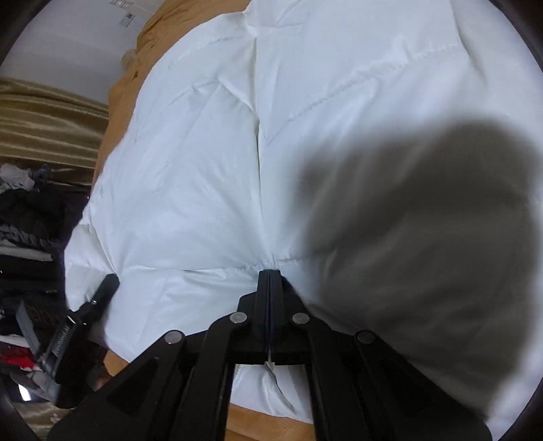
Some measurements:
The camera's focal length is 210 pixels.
[request] At what distance from the camera does the point at (326,165) appear? Report lengths in centimetres. A rough figure will do.
[reply] 10 cm
[request] What is the direct line distance between the point at (429,249) and the point at (312,149)? Report lengths in centimetres. A rough figure will do.
[reply] 8 cm
[request] Camera-to-point at (233,333) range? Report lengths in centimetres. A rough figure will do.
[reply] 7 cm
